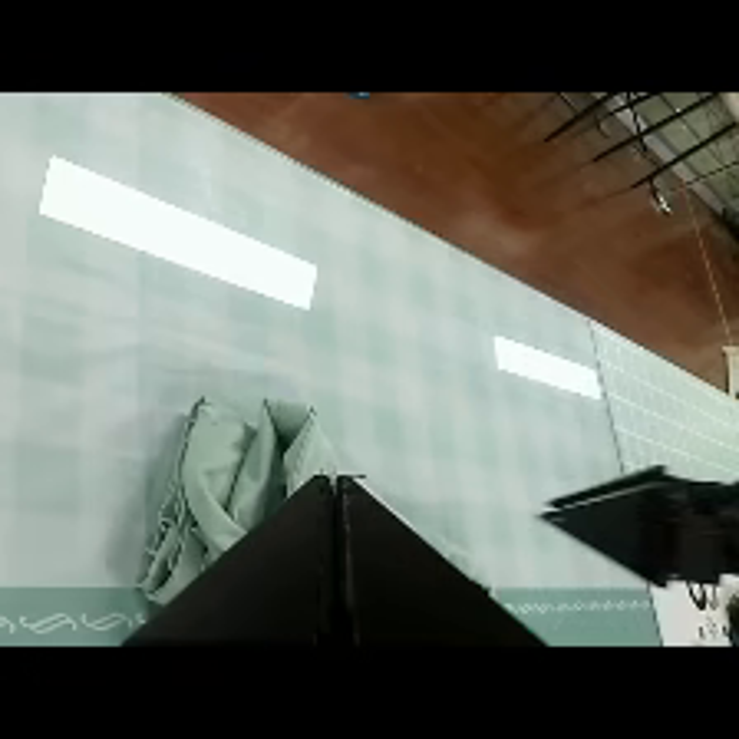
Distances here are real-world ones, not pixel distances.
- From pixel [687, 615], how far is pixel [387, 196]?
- around 166cm
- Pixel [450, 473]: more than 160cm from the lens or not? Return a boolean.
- false
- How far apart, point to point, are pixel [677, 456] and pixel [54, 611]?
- around 99cm
